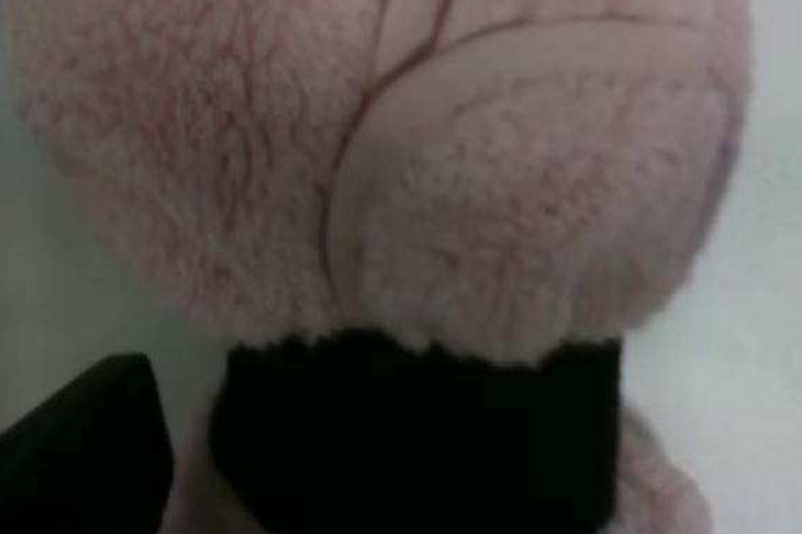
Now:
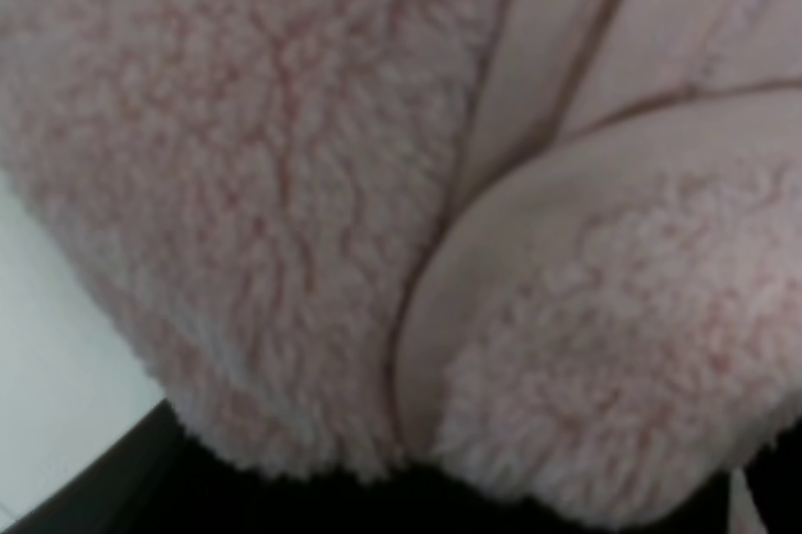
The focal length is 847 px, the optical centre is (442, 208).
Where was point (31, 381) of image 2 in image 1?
out of view
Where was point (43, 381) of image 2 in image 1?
out of view
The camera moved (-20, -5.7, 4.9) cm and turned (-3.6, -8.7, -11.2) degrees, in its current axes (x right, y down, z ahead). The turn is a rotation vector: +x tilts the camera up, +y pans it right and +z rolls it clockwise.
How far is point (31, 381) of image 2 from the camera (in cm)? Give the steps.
In image 1: out of view, so can't triangulate
Estimated depth ≈ 16.0 cm
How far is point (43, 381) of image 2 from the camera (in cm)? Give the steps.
In image 1: out of view, so can't triangulate
Estimated depth ≈ 16.0 cm
